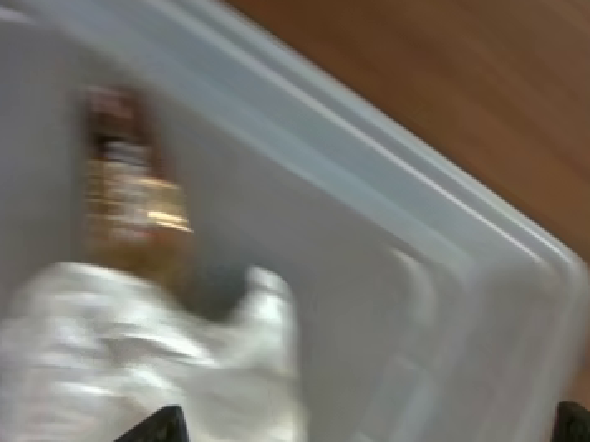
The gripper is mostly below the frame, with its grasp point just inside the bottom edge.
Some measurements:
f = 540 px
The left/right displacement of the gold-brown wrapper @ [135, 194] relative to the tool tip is 11.0 cm left.
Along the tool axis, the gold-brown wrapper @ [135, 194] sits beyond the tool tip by 16.1 cm.
